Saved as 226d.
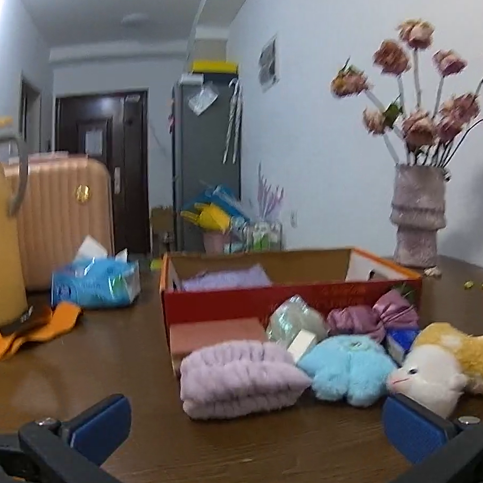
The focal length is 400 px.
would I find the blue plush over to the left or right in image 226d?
right
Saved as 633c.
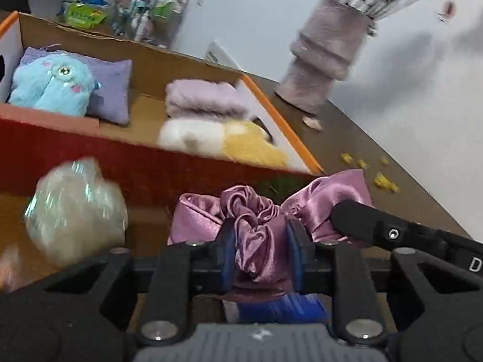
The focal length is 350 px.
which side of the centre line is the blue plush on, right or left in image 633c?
left
